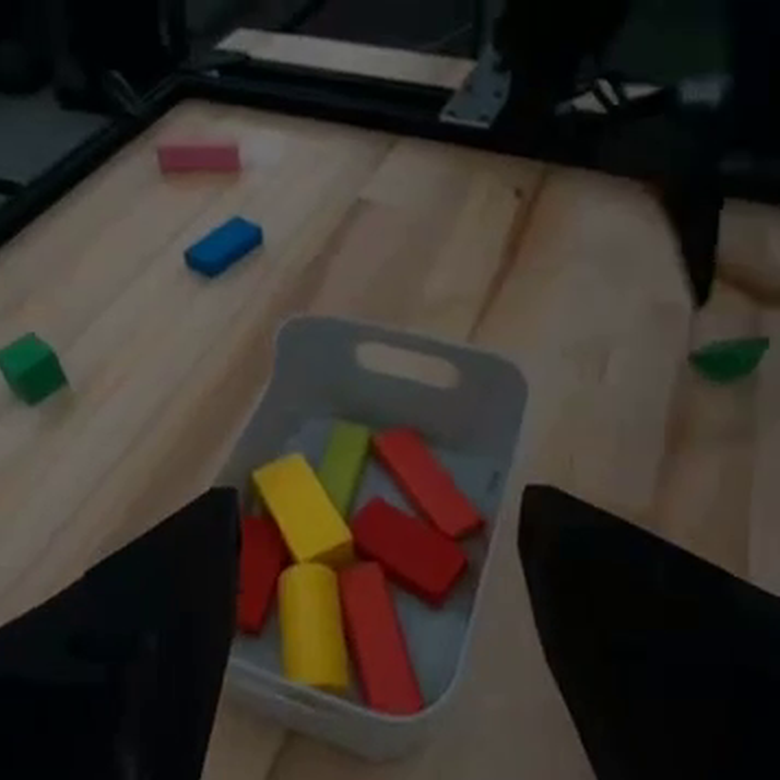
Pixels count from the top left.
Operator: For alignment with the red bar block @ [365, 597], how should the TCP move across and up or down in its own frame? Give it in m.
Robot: Shift 0.011m to the right and 0.152m down.
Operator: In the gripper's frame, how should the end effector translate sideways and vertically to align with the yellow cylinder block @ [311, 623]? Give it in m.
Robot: It's 0.015m to the left and 0.153m down.
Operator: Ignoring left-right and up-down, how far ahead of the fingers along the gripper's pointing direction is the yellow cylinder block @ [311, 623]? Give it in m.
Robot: Close to 0.175m.
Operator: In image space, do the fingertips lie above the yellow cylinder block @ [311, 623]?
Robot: Yes.
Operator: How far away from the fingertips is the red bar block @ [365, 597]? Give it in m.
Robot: 0.247m, roughly.
